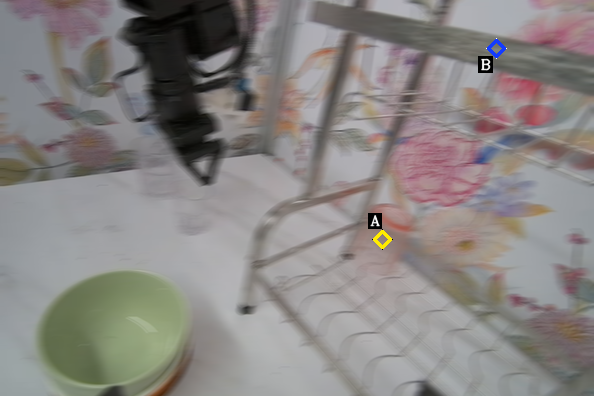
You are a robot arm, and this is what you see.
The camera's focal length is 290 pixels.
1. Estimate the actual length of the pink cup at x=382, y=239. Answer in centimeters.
9.3 centimeters
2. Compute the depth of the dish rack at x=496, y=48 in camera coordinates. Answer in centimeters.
14.1 centimeters
